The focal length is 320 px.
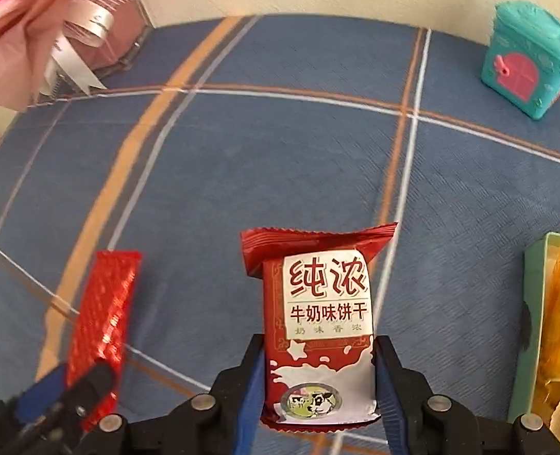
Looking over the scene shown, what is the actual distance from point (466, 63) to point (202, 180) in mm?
269

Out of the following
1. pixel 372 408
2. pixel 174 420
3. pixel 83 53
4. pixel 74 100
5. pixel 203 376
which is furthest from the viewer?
pixel 74 100

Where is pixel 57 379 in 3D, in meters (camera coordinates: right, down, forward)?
(-0.152, 0.093, 0.154)

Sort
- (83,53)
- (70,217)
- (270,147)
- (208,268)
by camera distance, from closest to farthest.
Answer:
(208,268), (270,147), (70,217), (83,53)

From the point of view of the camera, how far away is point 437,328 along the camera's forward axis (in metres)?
0.157

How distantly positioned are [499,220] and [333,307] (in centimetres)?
14.6

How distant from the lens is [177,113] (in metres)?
0.272

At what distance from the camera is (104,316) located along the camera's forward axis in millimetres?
163

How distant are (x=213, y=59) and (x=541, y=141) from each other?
12.82 inches

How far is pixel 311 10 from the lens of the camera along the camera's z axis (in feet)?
1.025

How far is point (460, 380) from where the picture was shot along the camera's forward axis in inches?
5.58

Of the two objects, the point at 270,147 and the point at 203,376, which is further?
the point at 270,147

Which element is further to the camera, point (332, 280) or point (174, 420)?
point (332, 280)

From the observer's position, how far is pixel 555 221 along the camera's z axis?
0.161 metres

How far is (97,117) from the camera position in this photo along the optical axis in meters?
0.310

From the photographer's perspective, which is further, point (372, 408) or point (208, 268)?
point (208, 268)

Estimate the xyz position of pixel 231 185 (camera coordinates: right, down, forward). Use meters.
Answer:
(-0.035, -0.030, 0.224)

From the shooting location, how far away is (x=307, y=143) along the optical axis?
22.6 cm

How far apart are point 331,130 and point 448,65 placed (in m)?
0.148

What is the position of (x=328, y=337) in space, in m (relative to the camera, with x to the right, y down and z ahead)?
(0.016, 0.038, 0.103)

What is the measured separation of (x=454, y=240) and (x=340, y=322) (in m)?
0.115

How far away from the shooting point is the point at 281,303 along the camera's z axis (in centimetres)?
11.0

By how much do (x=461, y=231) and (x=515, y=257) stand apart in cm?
4.2
